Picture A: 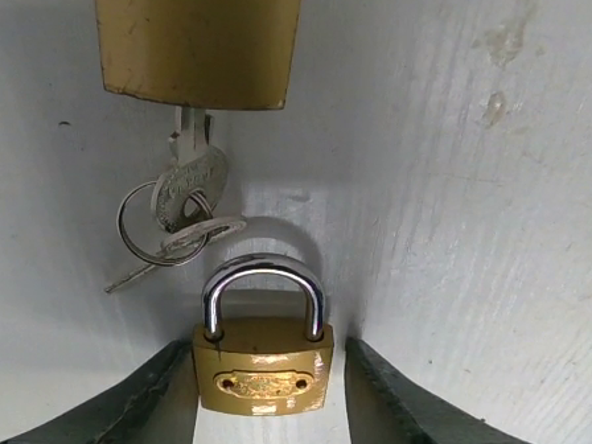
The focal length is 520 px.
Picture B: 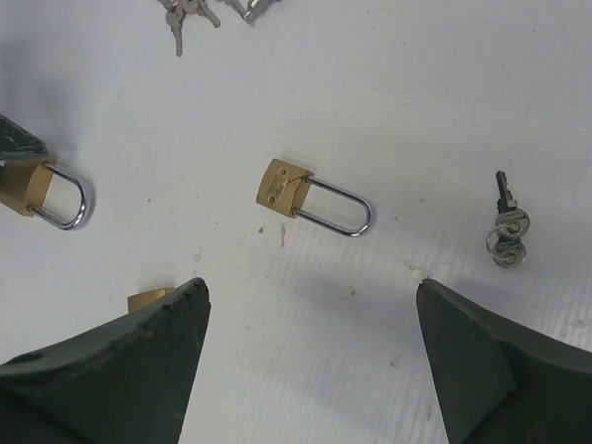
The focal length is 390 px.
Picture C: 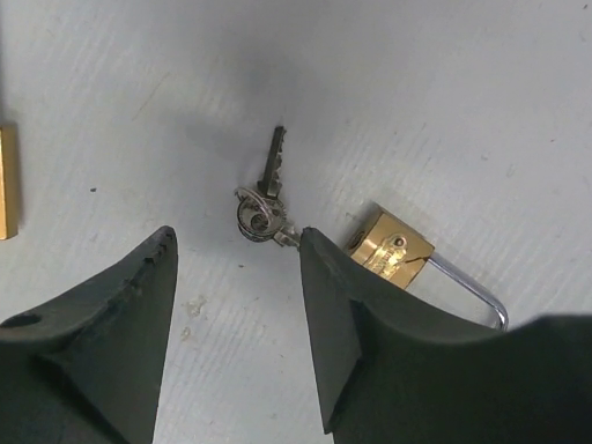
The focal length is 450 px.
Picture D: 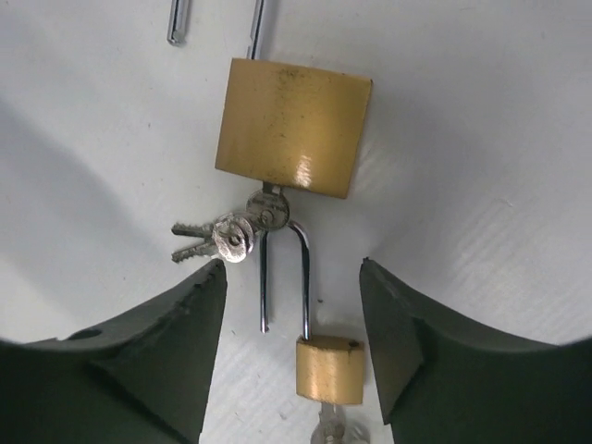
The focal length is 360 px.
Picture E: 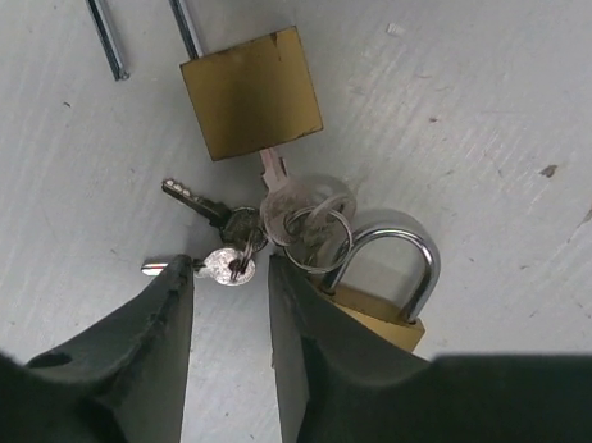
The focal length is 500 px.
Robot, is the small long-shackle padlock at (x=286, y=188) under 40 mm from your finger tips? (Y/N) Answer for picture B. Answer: N
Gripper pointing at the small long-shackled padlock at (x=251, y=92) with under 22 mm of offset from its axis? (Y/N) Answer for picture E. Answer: N
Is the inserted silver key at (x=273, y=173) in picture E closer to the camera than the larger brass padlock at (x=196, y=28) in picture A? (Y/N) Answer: N
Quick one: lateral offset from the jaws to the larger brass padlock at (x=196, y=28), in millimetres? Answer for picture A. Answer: 11 mm to the left
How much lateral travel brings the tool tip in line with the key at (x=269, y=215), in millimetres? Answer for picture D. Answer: 11 mm to the left
